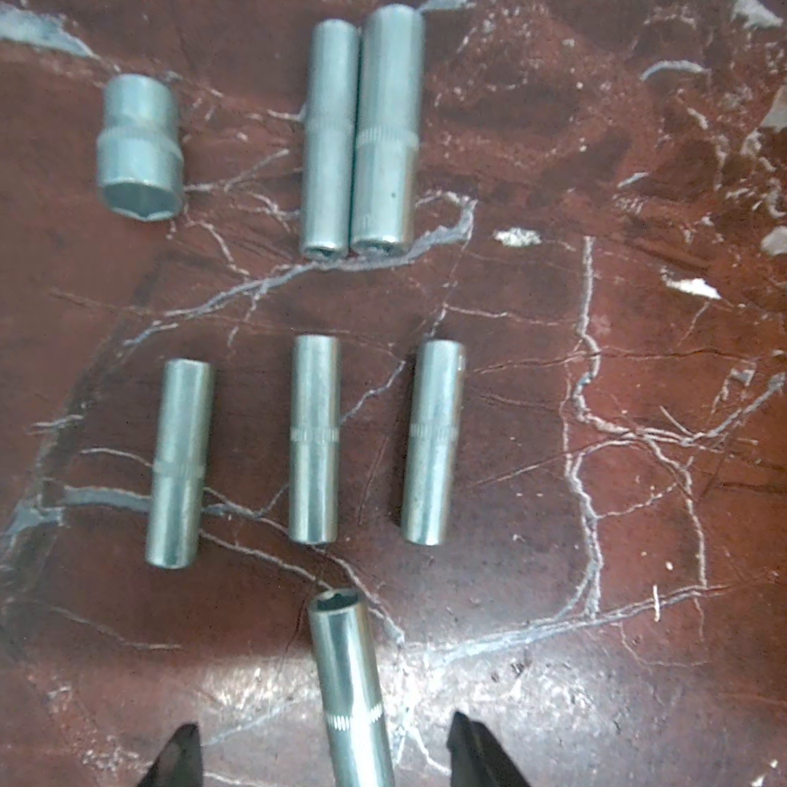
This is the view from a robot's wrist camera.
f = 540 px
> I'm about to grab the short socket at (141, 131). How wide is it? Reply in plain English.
For the short socket at (141, 131), the width is 1.7 centimeters.
